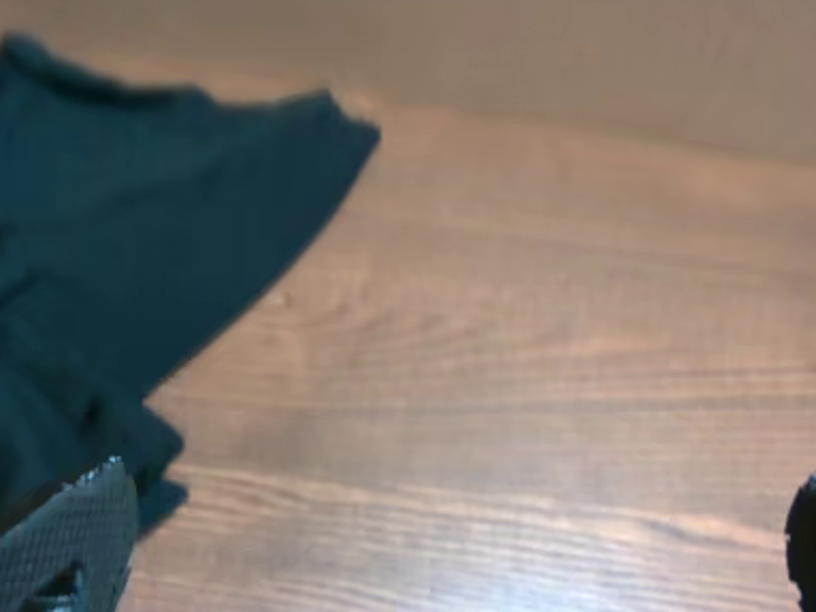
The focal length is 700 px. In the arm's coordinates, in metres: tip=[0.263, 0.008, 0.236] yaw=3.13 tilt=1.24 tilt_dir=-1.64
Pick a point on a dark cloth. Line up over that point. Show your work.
Dark cloth: pixel (131, 199)
Going straight down, the gripper lands: below the image
Offset right in the image ≈ -0.179 m
Offset up in the image ≈ 0.292 m
Image right, in the arm's axes = (cos(yaw), sin(yaw)) = (cos(3.13), sin(3.13)) = (-1.000, 0.012)
Image up, in the arm's axes = (-sin(yaw), cos(yaw)) = (-0.012, -1.000)
Move = offset right × image right + offset up × image up = -0.179 × (-1.000, 0.012) + 0.292 × (-0.012, -1.000) = (0.175, -0.294) m
New position = tip + move = (0.263, 0.008) + (0.175, -0.294) = (0.438, -0.286) m
Distance to move = √(0.175² + (-0.294)²) = 0.342 m
Lined up to begin with (within 0.02 m)? 0.342 ≥ 0.02, so no
